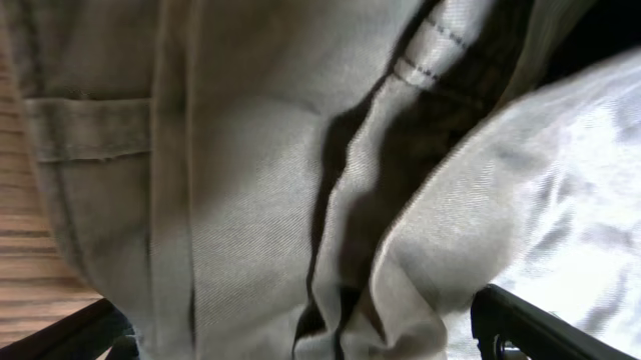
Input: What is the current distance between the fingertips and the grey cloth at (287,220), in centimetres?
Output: 3
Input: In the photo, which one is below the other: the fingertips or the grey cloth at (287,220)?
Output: the fingertips
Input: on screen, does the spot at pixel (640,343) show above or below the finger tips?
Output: below
